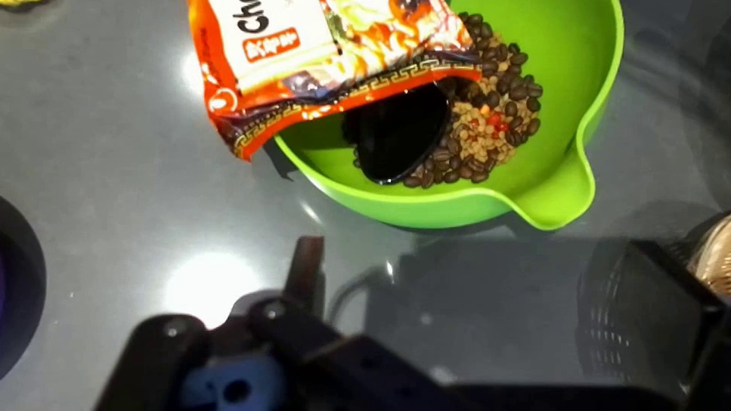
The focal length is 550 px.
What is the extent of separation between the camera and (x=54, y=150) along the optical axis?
36.4 centimetres

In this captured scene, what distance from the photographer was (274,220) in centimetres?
36.5

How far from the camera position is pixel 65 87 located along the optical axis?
371mm

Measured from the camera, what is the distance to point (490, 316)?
36.5 centimetres

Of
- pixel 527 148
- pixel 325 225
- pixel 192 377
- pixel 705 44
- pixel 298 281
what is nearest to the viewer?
pixel 192 377

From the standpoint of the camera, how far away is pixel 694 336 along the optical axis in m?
0.127

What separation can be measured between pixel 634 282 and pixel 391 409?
0.342ft

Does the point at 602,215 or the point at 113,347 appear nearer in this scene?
the point at 113,347

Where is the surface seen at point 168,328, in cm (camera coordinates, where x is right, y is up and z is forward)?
(-3.7, -2.3, 10.4)

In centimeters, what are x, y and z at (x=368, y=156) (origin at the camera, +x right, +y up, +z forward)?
(0.2, 3.1, 35.4)

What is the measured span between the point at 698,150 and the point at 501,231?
0.514 ft

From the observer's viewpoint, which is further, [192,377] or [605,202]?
[605,202]

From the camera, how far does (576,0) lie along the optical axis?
0.308 metres

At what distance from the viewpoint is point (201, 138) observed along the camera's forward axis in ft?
1.217

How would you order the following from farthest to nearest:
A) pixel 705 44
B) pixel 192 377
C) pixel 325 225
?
1. pixel 705 44
2. pixel 325 225
3. pixel 192 377

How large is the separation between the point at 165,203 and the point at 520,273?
0.238 meters

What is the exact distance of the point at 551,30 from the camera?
335 mm

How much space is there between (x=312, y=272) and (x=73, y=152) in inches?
11.69

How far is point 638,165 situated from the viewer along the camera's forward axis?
1.268 feet

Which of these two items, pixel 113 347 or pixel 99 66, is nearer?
pixel 113 347

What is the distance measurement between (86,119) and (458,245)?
0.260 m

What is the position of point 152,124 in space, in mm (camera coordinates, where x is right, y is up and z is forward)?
(-142, 54, 370)

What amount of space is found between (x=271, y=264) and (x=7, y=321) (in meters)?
0.164
